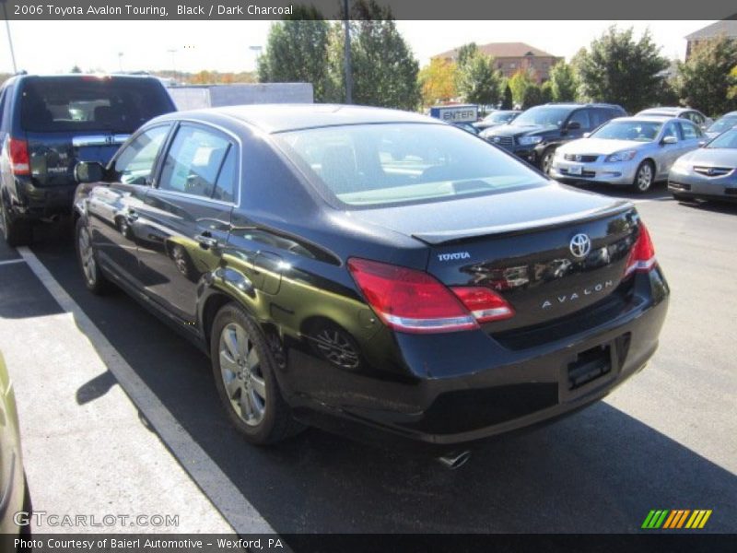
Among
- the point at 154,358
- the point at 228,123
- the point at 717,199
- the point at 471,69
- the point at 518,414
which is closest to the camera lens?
the point at 518,414

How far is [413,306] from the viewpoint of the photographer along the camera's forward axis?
88.7 inches

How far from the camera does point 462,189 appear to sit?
10.1 feet

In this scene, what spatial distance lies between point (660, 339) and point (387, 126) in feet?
8.46

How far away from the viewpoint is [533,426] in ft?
8.00

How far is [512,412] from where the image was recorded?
2.37m

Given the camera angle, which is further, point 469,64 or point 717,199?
point 469,64

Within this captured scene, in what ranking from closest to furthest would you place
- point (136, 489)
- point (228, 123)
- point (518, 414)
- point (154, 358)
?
point (518, 414), point (136, 489), point (228, 123), point (154, 358)

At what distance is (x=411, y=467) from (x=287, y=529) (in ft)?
2.34

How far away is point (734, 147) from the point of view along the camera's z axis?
10328mm

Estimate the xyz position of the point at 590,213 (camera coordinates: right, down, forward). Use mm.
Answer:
(974, -276, 2705)

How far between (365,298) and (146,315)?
327cm

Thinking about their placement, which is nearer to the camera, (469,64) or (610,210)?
(610,210)

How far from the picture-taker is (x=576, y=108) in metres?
15.5

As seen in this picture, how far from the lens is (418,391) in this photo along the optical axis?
2244 mm

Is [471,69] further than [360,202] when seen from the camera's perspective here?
Yes

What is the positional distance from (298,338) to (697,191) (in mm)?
9355

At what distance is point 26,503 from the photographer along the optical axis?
7.70ft

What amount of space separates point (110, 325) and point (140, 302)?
1.94 ft

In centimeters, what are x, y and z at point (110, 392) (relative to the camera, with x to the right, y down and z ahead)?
(-157, 70, 376)

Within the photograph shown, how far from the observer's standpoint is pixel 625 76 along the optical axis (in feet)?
117

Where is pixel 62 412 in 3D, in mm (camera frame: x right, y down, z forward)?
(-1746, 775, 3521)

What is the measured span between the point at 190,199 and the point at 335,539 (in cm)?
204
